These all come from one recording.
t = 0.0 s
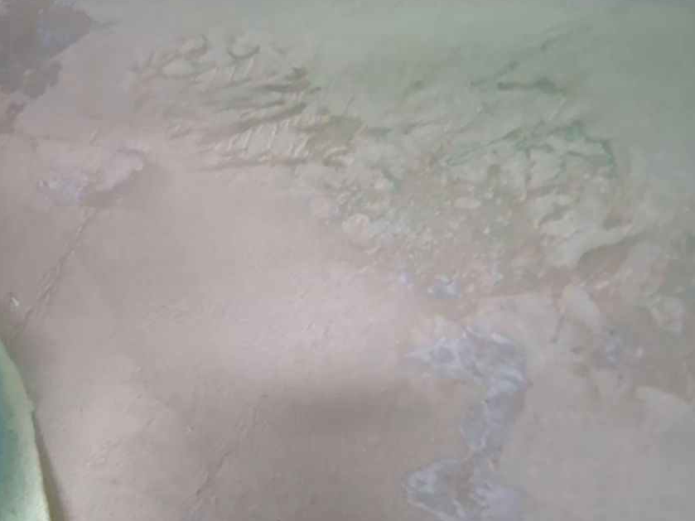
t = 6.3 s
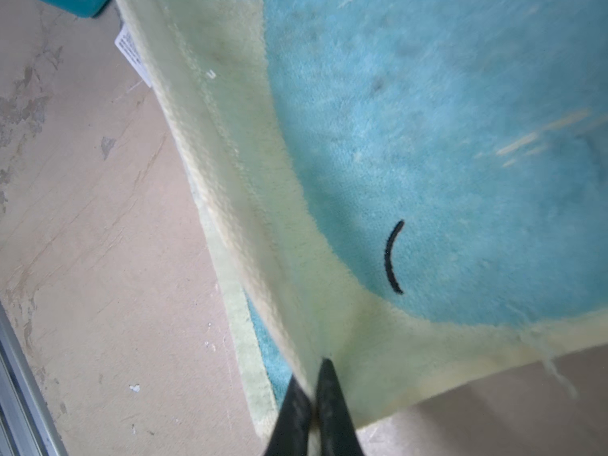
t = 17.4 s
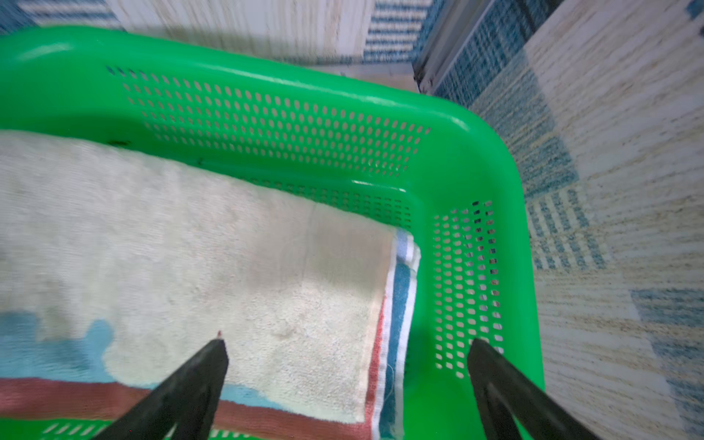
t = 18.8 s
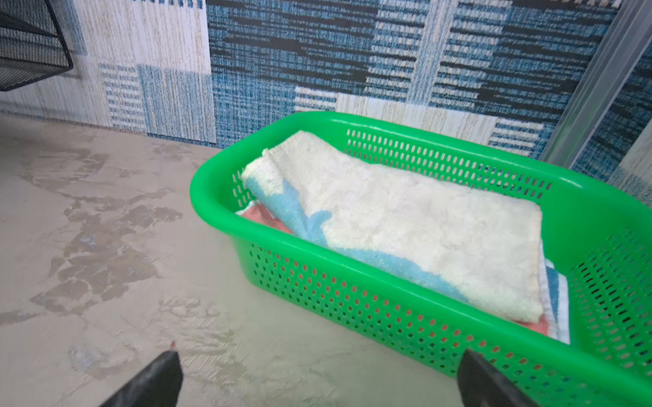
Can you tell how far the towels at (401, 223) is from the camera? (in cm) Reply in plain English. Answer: The towels at (401, 223) has a depth from the camera of 25.3 centimeters.
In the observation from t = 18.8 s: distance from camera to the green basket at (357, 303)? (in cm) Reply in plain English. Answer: The distance between the lens and the green basket at (357, 303) is 20.1 centimeters.
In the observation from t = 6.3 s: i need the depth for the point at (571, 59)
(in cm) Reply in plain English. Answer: The camera sees the point at (571, 59) at a depth of 9.9 centimeters.
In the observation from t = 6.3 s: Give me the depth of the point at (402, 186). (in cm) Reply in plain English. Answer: The camera is separated from the point at (402, 186) by 11.7 centimeters.
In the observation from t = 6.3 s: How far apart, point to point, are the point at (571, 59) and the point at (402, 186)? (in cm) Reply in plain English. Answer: The actual distance between the point at (571, 59) and the point at (402, 186) is close to 7.5 centimeters.
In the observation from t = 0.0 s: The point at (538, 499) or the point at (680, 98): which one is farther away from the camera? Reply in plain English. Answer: For the point at (538, 499) versus the point at (680, 98), the deeper object is the point at (680, 98).
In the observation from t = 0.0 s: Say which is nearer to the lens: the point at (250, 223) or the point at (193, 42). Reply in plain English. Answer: Out of the point at (250, 223) and the point at (193, 42), closest to the camera is the point at (250, 223).
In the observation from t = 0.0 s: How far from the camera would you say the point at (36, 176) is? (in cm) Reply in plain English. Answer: Along the camera's viewing axis, the point at (36, 176) is 20.8 centimeters out.
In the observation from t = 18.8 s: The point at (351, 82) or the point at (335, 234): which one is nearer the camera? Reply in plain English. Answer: In the depth comparison of the point at (351, 82) and the point at (335, 234), the closer one is the point at (335, 234).
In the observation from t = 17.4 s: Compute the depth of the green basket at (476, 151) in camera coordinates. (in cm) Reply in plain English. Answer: The distance from the camera to the green basket at (476, 151) is 19.9 centimeters.
